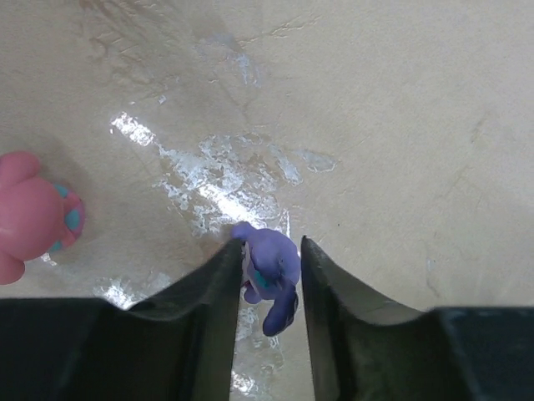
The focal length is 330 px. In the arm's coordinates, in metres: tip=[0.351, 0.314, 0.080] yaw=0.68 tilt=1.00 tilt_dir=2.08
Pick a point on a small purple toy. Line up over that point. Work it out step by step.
Small purple toy: pixel (271, 262)
Going straight down, the gripper lands at: (268, 244)
Error right in the picture ≈ 0.002 m
Error up in the picture ≈ -0.008 m
Picture right, in the arm's axes = (cos(yaw), sin(yaw)) = (cos(0.68), sin(0.68)) = (0.778, 0.629)
Picture up, in the arm's axes = (-sin(yaw), cos(yaw)) = (-0.629, 0.778)
Move = error right × picture right + error up × picture up = 0.002 × (0.778, 0.629) + (-0.008) × (-0.629, 0.778) = (0.007, -0.005) m
Target = tip + move = (0.351, 0.314) + (0.007, -0.005) = (0.358, 0.309) m
Length of the move = √(0.007² + (-0.005)²) = 0.009 m
Lined up before moving (within 0.02 m)? 0.009 < 0.02, so yes
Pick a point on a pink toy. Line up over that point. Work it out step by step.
Pink toy: pixel (34, 219)
Going straight down, the gripper lands at: (268, 244)
Error right in the picture ≈ -0.101 m
Error up in the picture ≈ 0.011 m
Picture right, in the arm's axes = (cos(yaw), sin(yaw)) = (cos(0.68), sin(0.68)) = (0.778, 0.629)
Picture up, in the arm's axes = (-sin(yaw), cos(yaw)) = (-0.629, 0.778)
Move = error right × picture right + error up × picture up = -0.101 × (0.778, 0.629) + 0.011 × (-0.629, 0.778) = (-0.085, -0.055) m
Target = tip + move = (0.351, 0.314) + (-0.085, -0.055) = (0.266, 0.259) m
Length of the move = √((-0.085)² + (-0.055)²) = 0.101 m
Lined up before moving (within 0.02 m)? 0.101 ≥ 0.02, so no
